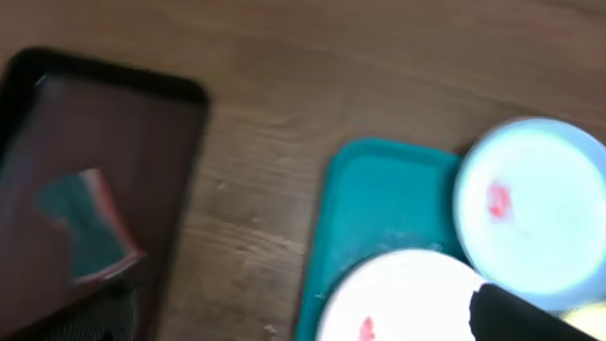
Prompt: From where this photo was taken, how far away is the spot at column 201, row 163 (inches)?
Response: 13.6 in

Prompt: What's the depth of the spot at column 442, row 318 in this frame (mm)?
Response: 327 mm

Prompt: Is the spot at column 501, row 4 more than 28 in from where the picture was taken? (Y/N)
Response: N

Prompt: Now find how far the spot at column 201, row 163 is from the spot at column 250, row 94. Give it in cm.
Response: 8.9 cm

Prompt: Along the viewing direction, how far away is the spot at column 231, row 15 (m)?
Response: 0.389 m

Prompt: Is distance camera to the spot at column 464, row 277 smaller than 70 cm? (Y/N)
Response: Y

